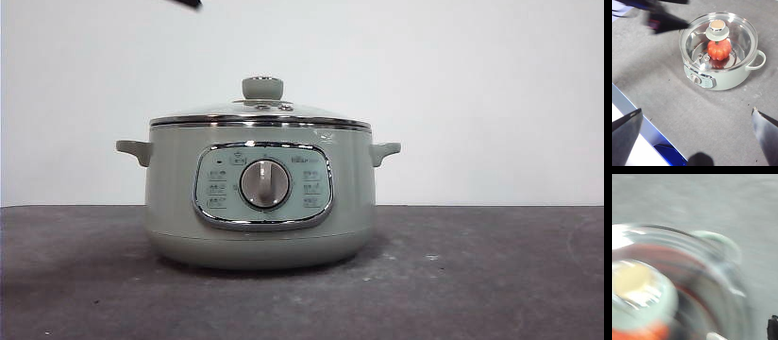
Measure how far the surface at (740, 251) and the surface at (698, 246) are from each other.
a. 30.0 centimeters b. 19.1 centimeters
b

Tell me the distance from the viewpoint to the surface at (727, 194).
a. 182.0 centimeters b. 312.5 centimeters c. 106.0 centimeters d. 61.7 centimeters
d

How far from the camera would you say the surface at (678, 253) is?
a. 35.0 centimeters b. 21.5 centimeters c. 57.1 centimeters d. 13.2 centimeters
a

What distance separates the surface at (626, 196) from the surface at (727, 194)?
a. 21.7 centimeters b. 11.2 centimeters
a

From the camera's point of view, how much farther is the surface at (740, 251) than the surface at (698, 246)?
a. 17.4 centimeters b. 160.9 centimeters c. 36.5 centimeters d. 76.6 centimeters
a

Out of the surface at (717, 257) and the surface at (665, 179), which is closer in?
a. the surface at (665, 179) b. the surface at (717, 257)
b

